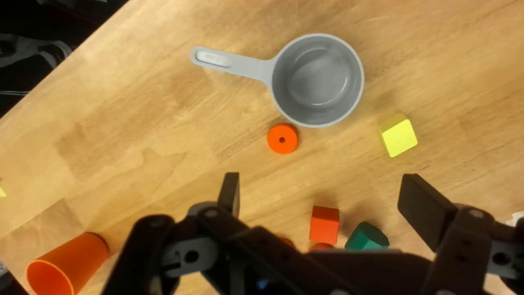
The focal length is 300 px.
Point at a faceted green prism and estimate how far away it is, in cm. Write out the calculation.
Pixel: (365, 238)
Edge pixels: (349, 236), (385, 235)
Span in the image = sqrt((385 - 349)^2 + (236 - 235)^2) = 36 px
Real span: about 4.2 cm
Distance = focal length * real span / span in the image = 300 * 4.2 / 36 = 35.0 cm
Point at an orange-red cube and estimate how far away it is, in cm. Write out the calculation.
Pixel: (324, 225)
Edge pixels: (322, 242), (326, 207)
Span in the image = sqrt((326 - 322)^2 + (242 - 207)^2) = 35 px
Real span: about 4.2 cm
Distance = focal length * real span / span in the image = 300 * 4.2 / 35 = 36.0 cm
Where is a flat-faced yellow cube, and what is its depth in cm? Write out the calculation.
Pixel: (399, 137)
Edge pixels: (391, 118), (405, 151)
Span in the image = sqrt((405 - 391)^2 + (151 - 118)^2) = 36 px
Real span: about 3.7 cm
Distance = focal length * real span / span in the image = 300 * 3.7 / 36 = 30.8 cm
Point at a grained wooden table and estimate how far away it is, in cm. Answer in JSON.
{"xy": [123, 127], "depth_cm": 40.8}
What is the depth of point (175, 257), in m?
0.110
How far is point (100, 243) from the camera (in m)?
0.471
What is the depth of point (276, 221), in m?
0.399
